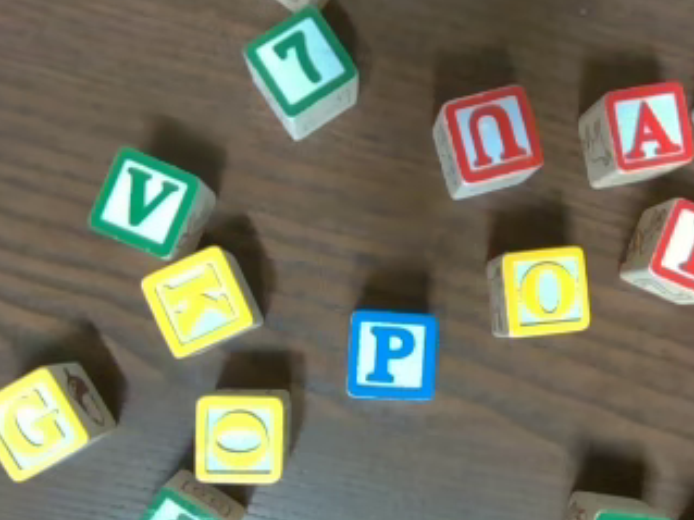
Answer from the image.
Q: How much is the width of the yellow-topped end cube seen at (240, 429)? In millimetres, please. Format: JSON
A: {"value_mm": 31}
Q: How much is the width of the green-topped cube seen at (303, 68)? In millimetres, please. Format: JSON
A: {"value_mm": 31}
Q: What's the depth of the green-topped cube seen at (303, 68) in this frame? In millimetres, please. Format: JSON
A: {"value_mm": 242}
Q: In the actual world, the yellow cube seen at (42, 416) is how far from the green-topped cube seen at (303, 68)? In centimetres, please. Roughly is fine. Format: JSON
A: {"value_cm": 15}
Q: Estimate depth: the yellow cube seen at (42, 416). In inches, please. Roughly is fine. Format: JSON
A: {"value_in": 9}
